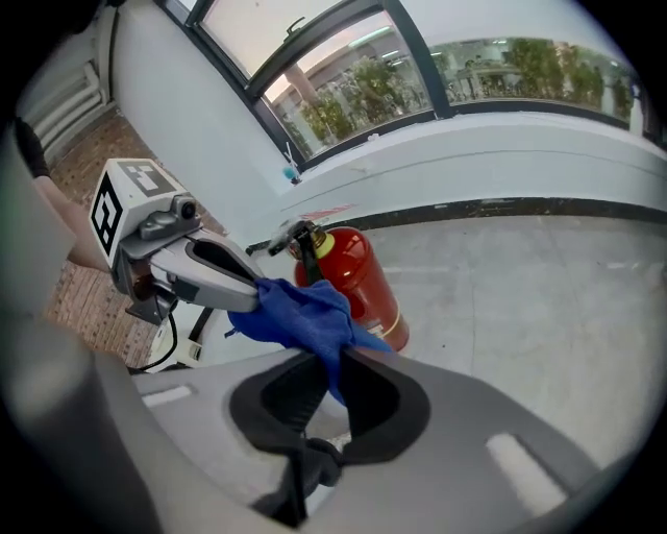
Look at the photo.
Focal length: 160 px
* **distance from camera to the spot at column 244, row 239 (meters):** 1.60
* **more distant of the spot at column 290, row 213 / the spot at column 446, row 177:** spot at column 290, row 213
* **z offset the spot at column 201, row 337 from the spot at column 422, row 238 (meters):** 0.58
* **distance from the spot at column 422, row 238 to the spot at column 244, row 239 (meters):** 1.70
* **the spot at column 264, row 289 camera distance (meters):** 0.12
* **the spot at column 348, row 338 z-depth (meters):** 0.10
